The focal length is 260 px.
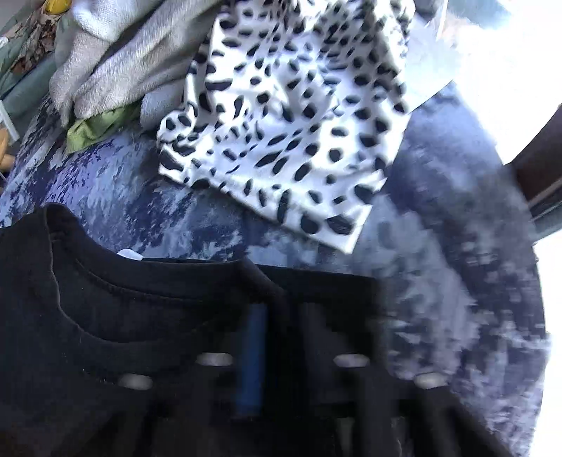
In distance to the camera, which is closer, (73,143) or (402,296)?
(402,296)

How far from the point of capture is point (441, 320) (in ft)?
0.42

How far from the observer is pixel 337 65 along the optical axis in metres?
0.17

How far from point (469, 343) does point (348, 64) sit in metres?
0.22

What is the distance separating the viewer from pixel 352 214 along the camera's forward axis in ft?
0.48

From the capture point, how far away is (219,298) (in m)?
0.12

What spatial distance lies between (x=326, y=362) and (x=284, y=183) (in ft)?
0.36

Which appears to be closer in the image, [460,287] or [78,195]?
[460,287]

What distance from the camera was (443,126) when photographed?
0.533 ft

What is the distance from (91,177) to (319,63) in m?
0.22

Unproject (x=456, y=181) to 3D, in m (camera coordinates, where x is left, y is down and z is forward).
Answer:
(-0.120, -0.042, 0.149)

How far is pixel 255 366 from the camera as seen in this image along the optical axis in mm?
67

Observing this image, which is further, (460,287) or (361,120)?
(361,120)

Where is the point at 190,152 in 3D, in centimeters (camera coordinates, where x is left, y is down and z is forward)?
(6.2, -6.0, 15.9)

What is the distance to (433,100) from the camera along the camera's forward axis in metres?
0.17

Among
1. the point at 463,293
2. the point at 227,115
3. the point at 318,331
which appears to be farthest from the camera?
the point at 227,115

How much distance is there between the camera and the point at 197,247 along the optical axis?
0.15 meters

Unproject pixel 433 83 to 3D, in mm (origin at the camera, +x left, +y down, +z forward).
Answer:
(-135, -142, 173)

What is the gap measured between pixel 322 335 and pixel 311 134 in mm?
125

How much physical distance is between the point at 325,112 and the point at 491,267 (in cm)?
15.2

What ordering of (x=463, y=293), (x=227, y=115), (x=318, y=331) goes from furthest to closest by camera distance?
1. (x=227, y=115)
2. (x=463, y=293)
3. (x=318, y=331)

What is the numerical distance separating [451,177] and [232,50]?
17.8cm

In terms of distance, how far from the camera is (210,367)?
0.06m
